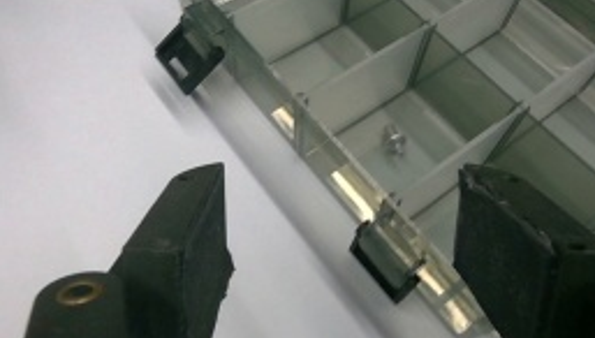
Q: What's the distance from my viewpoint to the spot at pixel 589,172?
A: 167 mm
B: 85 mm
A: A
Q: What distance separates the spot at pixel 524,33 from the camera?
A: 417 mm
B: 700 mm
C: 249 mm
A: C
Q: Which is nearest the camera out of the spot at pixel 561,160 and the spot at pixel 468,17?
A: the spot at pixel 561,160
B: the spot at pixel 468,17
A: A
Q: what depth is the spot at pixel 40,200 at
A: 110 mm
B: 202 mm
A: B
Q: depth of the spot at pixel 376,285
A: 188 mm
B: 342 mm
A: A
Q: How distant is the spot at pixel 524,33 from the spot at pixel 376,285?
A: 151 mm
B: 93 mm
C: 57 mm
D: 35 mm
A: A
